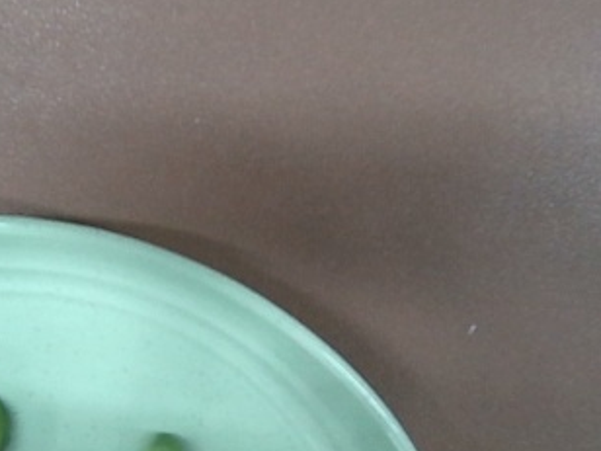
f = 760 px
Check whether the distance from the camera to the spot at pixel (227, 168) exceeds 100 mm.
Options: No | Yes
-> Yes
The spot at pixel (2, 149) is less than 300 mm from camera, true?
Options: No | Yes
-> Yes
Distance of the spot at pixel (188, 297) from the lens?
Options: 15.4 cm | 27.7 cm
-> 15.4 cm
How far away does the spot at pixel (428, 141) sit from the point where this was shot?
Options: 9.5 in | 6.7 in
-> 6.7 in
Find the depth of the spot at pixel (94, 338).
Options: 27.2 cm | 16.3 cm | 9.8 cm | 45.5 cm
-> 16.3 cm
